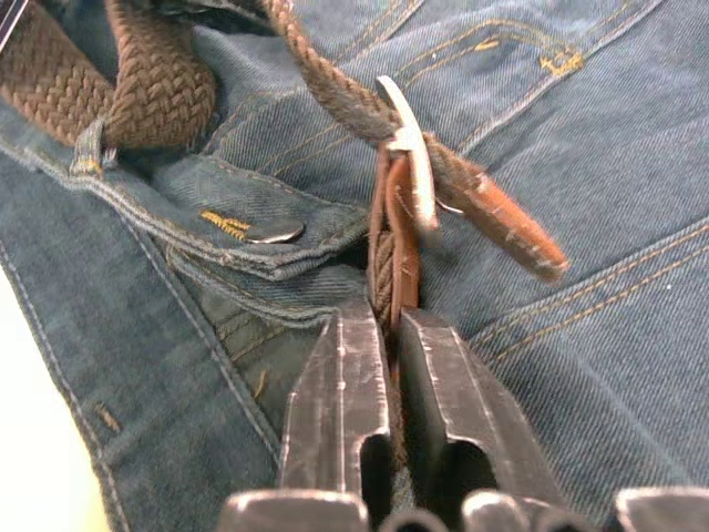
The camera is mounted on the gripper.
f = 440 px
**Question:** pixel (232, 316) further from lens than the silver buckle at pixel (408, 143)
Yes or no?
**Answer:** Yes

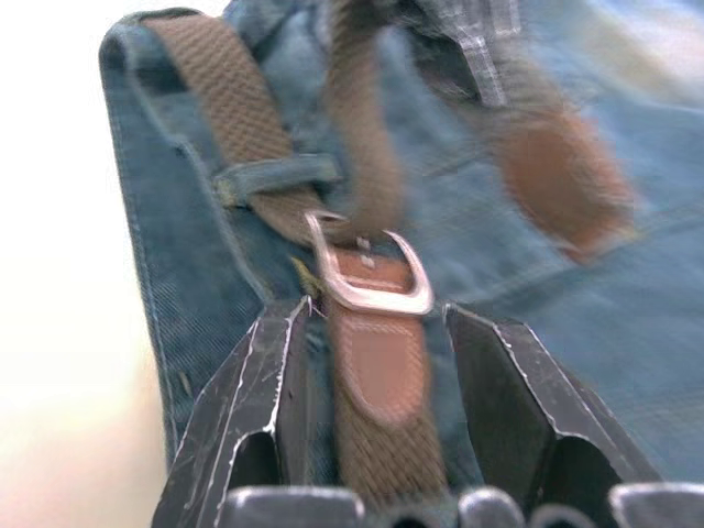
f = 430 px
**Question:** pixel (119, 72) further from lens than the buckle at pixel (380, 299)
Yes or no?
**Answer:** Yes

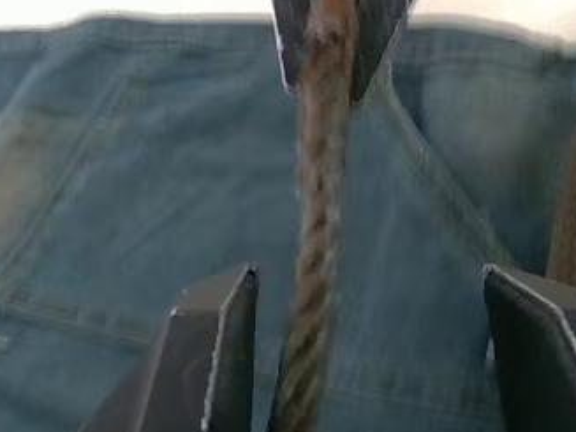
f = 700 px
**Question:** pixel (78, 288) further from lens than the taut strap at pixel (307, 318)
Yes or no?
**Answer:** Yes

